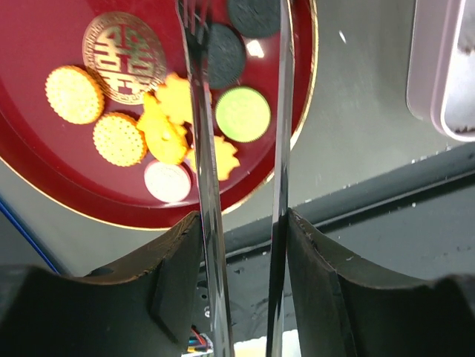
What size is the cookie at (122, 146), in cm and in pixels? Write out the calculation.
Real span ≈ 4.8 cm
Edge pixels: (105, 115), (133, 165)
Span in the image = √((133 - 105)² + (165 - 115)²) = 57 px
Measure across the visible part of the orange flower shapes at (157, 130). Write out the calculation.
Real span ≈ 5.0 cm
Edge pixels: (142, 113), (183, 158)
Span in the image = √((183 - 142)² + (158 - 113)²) = 61 px
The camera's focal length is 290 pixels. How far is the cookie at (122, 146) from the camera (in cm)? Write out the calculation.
Depth = focal length · real span / span in the image = 290 · 4.8 / 57 = 24.4 cm
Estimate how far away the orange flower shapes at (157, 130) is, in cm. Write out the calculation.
Depth = focal length · real span / span in the image = 290 · 5.0 / 61 = 23.8 cm
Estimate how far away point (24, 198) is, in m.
0.318
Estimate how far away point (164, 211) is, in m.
0.288
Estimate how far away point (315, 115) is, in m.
0.237
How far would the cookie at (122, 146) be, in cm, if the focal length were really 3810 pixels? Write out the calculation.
Depth = focal length · real span / span in the image = 3810 · 4.8 / 57 = 320.8 cm
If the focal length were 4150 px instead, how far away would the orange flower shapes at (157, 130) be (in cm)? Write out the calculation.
Depth = focal length · real span / span in the image = 4150 · 5.0 / 61 = 340.2 cm
